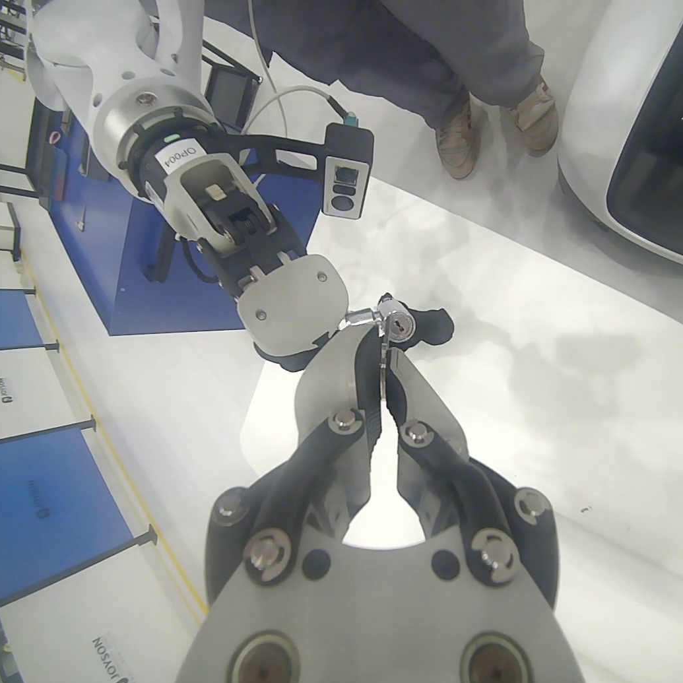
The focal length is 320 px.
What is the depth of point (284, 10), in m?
0.46
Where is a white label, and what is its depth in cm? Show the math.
Position in the image: (176, 153)
Edges: (160, 163), (199, 143)
Apparent span = √((199 - 160)² + (163 - 143)²) = 44 px
Actual span ≈ 2.5 cm
Distance from the camera = focal length · actual span / apparent span = 320 · 2.5 / 44 = 18.2 cm
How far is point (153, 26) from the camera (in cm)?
18.6
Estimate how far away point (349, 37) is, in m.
0.54
